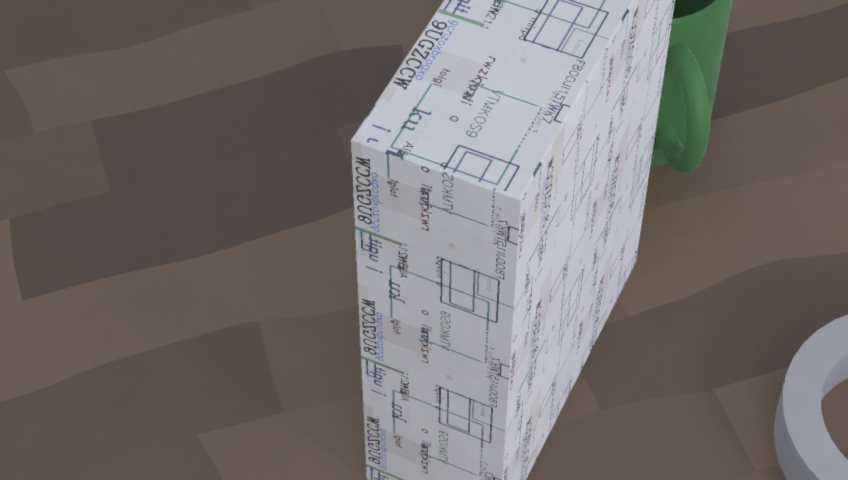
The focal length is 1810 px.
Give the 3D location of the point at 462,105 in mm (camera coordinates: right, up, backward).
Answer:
(12, 44, -586)

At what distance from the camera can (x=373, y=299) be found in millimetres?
639

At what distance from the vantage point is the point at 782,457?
73.9cm

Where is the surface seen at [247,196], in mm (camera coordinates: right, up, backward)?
(-81, 20, -834)

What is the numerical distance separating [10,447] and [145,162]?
0.162 m

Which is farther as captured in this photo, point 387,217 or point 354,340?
point 354,340

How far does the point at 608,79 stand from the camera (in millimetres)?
621

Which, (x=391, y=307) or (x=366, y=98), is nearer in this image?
(x=391, y=307)

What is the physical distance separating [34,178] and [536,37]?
1.064ft

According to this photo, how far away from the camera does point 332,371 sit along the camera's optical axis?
0.773 m

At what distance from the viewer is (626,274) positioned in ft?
2.617

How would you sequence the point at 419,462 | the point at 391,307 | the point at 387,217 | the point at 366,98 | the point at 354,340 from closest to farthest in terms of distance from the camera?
the point at 387,217, the point at 391,307, the point at 419,462, the point at 354,340, the point at 366,98

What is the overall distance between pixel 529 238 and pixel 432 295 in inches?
1.88

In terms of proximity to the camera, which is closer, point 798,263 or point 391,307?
point 391,307

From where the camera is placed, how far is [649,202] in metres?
0.832

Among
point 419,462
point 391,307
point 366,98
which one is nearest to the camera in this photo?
point 391,307

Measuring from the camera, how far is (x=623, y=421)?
2.486 ft

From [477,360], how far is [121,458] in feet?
0.610

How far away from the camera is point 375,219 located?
0.603 metres

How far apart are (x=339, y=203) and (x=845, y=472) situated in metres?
0.260

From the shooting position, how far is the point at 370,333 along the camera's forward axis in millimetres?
657

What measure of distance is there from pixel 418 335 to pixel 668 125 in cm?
23.1

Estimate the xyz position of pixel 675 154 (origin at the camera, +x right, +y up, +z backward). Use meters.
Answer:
(0.113, 0.038, -0.810)
